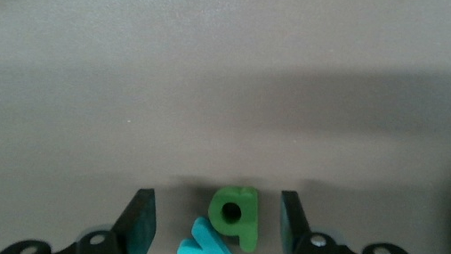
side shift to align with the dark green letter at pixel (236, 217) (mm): right 8
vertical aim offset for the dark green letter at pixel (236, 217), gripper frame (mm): down 12
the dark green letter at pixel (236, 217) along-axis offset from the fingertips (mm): 14
